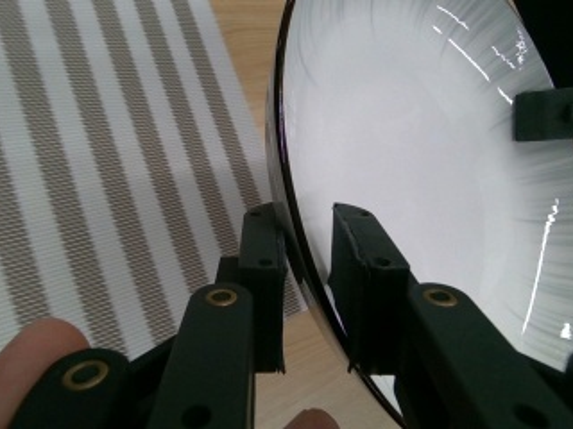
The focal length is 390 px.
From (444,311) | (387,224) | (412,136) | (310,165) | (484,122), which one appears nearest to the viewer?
(444,311)

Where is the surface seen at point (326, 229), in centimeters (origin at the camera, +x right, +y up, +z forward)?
(1.2, -0.5, 12.1)

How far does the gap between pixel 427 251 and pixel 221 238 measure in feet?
0.327

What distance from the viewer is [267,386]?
19.4 cm

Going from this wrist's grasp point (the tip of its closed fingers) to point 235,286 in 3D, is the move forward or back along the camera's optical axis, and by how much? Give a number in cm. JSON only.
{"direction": "back", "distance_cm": 4.1}

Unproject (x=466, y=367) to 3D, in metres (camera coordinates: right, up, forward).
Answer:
(0.025, -0.021, 0.054)

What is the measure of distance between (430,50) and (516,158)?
0.068 m

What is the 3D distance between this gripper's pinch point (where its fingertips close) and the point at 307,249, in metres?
0.027

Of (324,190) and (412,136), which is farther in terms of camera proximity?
(412,136)

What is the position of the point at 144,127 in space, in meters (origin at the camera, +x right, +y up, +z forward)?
(-0.072, 0.044, 0.194)

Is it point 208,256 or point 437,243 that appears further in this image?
point 208,256

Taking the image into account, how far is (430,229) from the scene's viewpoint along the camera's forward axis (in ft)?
0.539

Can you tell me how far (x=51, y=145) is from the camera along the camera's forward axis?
0.548 feet

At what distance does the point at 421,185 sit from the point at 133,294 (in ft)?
0.440

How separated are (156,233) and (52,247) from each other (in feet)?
0.144

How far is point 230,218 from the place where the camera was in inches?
8.12

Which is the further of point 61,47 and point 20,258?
point 61,47

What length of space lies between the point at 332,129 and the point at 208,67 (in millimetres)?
119

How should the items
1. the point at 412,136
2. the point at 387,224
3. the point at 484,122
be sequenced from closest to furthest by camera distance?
the point at 387,224 → the point at 412,136 → the point at 484,122

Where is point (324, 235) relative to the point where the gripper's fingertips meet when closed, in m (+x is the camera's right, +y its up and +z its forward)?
(0.006, 0.001, 0.005)

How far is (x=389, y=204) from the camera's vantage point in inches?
5.99

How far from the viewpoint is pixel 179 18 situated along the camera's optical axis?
0.224 metres

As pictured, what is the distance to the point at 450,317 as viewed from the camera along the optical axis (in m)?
0.066

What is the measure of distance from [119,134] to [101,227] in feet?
0.156

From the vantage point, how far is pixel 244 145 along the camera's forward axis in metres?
0.225

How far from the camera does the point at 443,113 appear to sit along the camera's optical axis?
18.1cm

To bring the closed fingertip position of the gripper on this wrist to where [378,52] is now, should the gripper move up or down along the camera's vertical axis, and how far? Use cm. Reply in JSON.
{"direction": "up", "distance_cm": 7.6}
